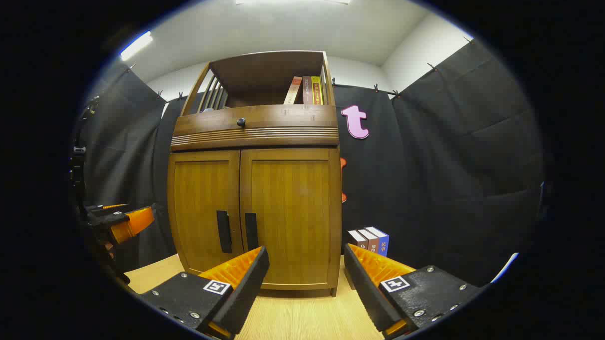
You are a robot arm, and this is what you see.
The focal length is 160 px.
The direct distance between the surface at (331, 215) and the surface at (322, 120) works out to 31.7 cm.
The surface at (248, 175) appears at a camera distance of 43.4 cm.
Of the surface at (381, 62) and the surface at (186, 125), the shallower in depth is the surface at (186, 125).
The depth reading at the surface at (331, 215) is 42.3 cm.
